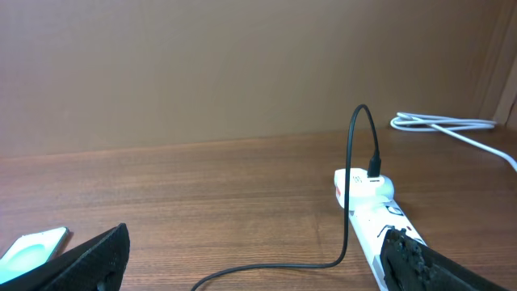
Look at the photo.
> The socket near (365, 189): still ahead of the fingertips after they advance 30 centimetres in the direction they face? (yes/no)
No.
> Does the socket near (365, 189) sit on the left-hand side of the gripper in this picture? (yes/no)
No.
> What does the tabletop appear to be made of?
It appears to be made of wood or a wood-look laminate.
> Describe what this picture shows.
A brown wood-grain surface with a brown panel behind it holds a white power strip with a black cable plugged into its far end, a coiled white cord at the right, and a pale green and white object at the left, with dark gripper fingers at the lower corners.
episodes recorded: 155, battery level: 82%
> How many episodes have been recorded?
155 episodes have been recorded.
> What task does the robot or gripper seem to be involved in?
It seems to be plugging in or unplugging the black cable at the white power strip.
